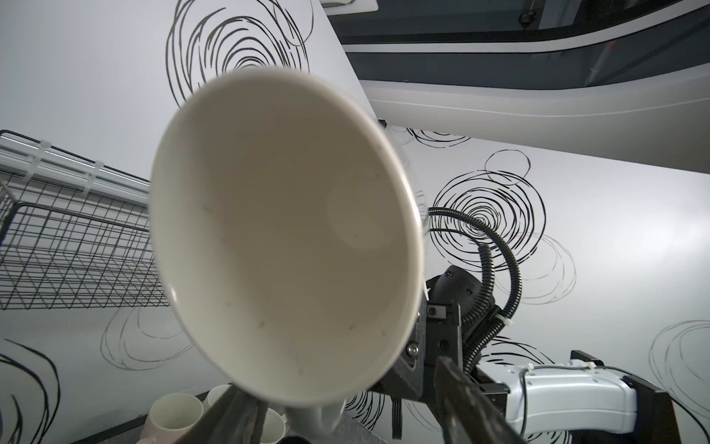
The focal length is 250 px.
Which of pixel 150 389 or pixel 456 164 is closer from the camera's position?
pixel 150 389

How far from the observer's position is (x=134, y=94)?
37.5 cm

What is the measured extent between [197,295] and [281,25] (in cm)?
62.7

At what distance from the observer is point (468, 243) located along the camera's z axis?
779 millimetres

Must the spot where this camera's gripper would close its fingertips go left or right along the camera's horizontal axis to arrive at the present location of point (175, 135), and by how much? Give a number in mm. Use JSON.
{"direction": "left", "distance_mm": 49}

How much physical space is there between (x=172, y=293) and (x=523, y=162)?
92.2 centimetres

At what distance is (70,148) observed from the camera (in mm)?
340

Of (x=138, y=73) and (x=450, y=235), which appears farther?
(x=450, y=235)

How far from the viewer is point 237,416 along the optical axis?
0.068 meters

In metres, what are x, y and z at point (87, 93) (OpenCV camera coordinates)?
(-0.361, -0.168, 0.337)

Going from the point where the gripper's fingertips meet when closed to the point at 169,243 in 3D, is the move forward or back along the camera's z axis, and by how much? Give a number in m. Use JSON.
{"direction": "back", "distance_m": 0.018}

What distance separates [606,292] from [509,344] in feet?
0.855

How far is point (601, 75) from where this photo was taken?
5.773ft

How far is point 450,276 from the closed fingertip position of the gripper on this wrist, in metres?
0.196

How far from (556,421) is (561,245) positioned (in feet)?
1.825

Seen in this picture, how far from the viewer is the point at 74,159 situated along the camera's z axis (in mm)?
317

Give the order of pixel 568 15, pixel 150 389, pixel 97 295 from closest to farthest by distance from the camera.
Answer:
pixel 97 295 < pixel 150 389 < pixel 568 15

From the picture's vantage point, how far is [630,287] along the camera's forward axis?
0.602 metres

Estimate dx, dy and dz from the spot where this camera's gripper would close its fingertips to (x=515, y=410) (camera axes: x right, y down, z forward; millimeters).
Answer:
(169, 127, 161)

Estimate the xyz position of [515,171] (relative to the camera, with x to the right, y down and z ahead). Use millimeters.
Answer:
(504, -157, 767)

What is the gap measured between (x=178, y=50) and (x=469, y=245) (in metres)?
0.815

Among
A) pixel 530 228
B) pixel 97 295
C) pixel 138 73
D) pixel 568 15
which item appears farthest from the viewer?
pixel 568 15

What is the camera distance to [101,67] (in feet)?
1.117

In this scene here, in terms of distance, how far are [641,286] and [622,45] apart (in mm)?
1883

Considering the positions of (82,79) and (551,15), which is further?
(551,15)

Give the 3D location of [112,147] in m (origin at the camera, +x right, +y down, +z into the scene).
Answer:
(-0.361, -0.111, 0.372)

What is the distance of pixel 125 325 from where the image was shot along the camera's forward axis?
46.2 centimetres
